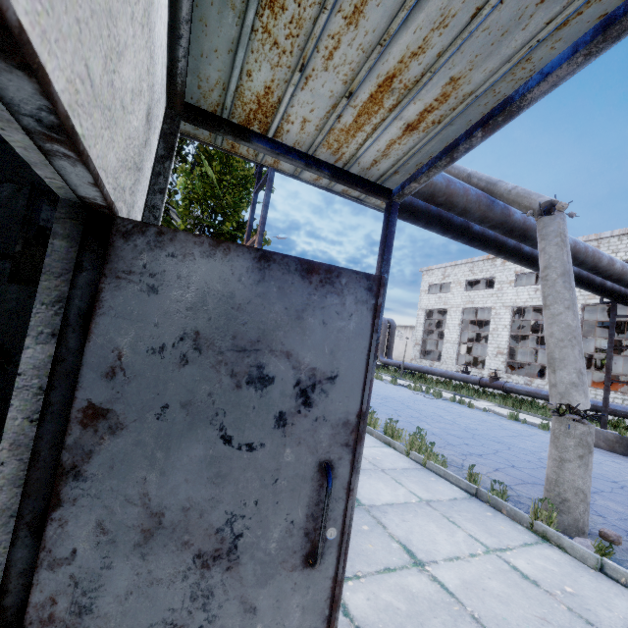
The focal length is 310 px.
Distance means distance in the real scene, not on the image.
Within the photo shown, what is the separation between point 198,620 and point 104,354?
1114mm

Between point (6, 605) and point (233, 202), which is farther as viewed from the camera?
point (233, 202)

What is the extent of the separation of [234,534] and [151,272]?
112cm

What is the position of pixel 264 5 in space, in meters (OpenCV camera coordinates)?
(-0.19, -1.17, 1.19)

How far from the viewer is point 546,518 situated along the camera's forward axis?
4.20m

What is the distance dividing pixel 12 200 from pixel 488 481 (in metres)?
7.27

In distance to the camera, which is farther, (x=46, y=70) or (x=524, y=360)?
(x=524, y=360)

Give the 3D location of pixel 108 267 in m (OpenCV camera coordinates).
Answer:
(-0.79, -0.18, 1.21)

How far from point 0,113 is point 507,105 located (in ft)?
5.96

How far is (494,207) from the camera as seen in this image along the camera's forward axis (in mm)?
6164

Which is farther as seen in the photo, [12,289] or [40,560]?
[12,289]

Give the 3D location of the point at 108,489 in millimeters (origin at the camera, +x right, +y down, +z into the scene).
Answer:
(-776, 661, 1185)

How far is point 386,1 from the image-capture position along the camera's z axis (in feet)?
3.77

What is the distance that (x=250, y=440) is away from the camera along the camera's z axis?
132cm

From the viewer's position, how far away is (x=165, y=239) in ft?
4.16

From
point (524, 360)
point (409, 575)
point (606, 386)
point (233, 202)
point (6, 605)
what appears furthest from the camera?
point (524, 360)

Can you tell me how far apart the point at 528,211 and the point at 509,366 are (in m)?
26.4

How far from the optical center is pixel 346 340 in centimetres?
144

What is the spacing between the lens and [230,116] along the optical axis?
1700 millimetres

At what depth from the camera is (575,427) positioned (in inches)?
162

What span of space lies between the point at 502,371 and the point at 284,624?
2679 centimetres

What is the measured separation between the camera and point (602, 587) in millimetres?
3072

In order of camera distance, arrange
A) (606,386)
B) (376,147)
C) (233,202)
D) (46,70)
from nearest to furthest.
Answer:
(46,70), (376,147), (233,202), (606,386)
